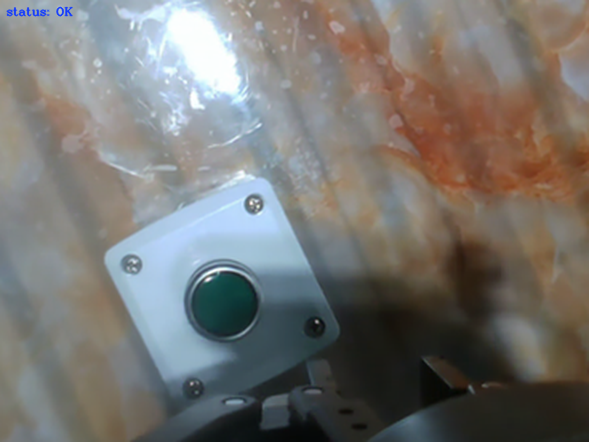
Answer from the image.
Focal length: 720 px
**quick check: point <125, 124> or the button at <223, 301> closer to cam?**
The button at <223, 301>

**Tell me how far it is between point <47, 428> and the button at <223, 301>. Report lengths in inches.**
Approximately 5.5 inches

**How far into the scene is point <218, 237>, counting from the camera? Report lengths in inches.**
Approximately 10.7 inches

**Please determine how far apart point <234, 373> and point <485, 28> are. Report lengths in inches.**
Approximately 8.1 inches

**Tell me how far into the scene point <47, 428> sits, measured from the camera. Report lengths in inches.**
Approximately 13.5 inches

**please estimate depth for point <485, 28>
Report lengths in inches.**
Approximately 13.9 inches

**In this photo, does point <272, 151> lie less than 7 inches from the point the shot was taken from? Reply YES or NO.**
NO

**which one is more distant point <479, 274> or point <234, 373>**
Point <479, 274>

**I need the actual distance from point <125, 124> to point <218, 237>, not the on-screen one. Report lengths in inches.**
Approximately 3.9 inches

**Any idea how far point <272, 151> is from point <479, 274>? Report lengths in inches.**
Approximately 4.7 inches

